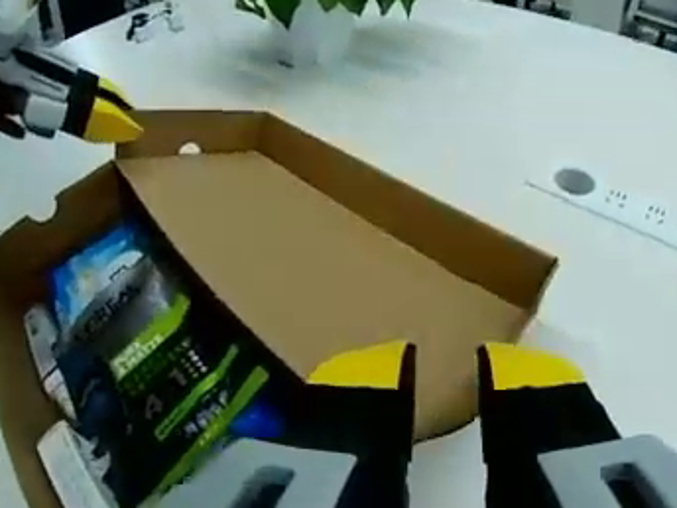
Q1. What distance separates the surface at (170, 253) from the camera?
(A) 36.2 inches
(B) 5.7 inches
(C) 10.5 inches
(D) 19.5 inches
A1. C

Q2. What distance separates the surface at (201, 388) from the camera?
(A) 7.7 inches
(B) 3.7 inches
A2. A

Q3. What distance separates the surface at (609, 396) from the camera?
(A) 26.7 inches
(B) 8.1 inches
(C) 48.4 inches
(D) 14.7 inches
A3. B

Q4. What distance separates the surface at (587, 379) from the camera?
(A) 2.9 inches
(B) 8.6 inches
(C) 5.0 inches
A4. B

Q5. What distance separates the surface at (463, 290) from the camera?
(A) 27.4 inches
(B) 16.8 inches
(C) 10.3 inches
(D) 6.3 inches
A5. C

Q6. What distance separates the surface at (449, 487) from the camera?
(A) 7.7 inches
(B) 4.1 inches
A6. A

